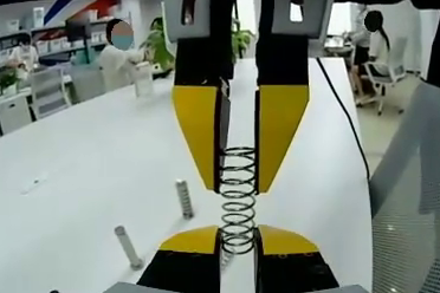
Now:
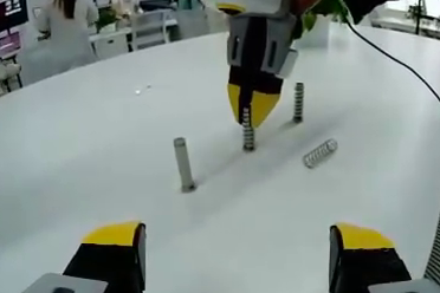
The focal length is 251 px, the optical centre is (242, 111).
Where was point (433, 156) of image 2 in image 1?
[355, 229]
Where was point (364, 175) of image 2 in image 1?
hidden
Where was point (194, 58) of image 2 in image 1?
[82, 132]
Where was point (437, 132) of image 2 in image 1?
[355, 191]
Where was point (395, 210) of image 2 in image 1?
out of view
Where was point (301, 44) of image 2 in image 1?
hidden
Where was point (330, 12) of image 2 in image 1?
hidden
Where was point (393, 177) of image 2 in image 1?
hidden
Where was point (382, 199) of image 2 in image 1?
out of view
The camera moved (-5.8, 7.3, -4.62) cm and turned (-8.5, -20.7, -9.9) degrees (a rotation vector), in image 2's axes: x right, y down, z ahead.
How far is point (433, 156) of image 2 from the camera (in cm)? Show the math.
In image 1: (355, 229)
Lens distortion: too large to triangulate
Estimated depth ≈ 25.8 cm
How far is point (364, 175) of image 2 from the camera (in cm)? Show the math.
In image 1: hidden, so can't triangulate
Estimated depth ≈ 24.9 cm
